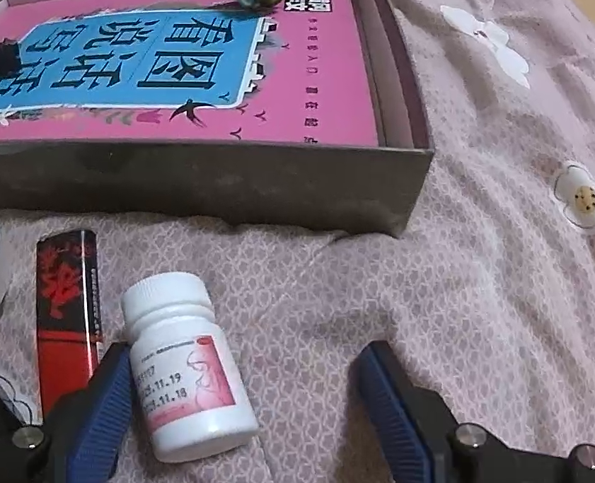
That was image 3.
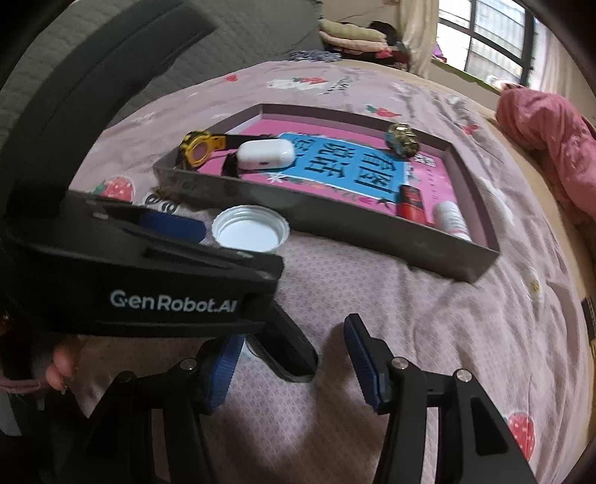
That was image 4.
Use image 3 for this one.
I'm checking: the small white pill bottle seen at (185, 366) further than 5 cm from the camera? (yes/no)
yes
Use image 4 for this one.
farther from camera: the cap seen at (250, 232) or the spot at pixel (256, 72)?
spot at pixel (256, 72)
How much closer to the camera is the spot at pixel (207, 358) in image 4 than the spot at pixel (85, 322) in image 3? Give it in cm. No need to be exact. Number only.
4
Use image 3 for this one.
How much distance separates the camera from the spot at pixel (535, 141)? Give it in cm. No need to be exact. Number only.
19
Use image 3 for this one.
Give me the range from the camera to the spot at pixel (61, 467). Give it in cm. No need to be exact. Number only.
6
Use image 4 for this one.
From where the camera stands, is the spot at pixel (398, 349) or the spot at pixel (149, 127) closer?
spot at pixel (398, 349)
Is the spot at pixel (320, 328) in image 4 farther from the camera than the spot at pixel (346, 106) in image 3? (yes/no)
no
